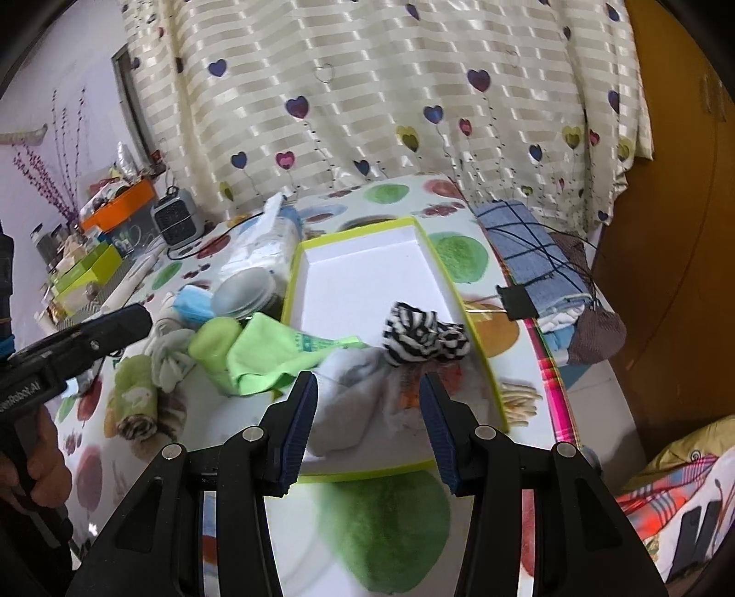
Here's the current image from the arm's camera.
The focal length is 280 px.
From the camera's viewpoint, the farther of the striped sock at (423, 338) and the tray at (359, 271) is the tray.
In camera coordinates, the spot at (434, 116) has a depth of 51.3 centimeters.
By my estimate, the spot at (311, 279) is 33.8 centimeters from the camera.
The range from the camera to the spot at (140, 201) is 63.6 centimeters.
The spot at (409, 270) appears at a camera distance of 31.3 centimeters.
Between the spot at (443, 413) and the spot at (397, 356), the object deeper in the scene is the spot at (397, 356).
A straight line from the spot at (409, 270) to the striped sock at (423, 338) would be 14.4 centimeters long.
